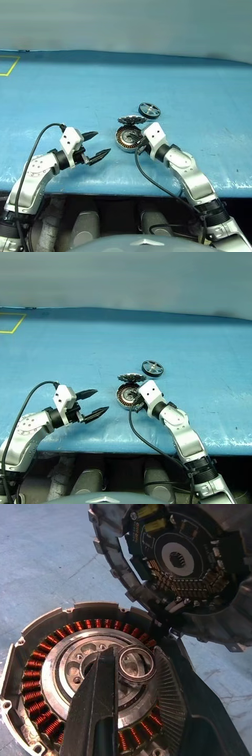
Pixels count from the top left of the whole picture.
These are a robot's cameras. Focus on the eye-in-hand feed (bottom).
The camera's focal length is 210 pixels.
In the comparison between the point at (x=39, y=521) and the point at (x=179, y=628), the closer to the camera is the point at (x=179, y=628).
Along the camera's viewing axis, the point at (x=235, y=671) is 15.8 cm out.
From the point at (x=191, y=542) to the point at (x=245, y=710) it is 11.9 cm.
Seen from the camera, the point at (x=245, y=710) lies at a depth of 13.8 cm.
